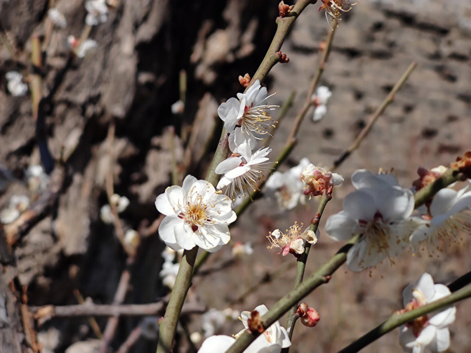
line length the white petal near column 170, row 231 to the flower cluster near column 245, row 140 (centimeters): 3.7
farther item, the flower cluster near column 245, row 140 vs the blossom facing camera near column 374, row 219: flower cluster
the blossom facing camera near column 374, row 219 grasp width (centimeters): 2.7
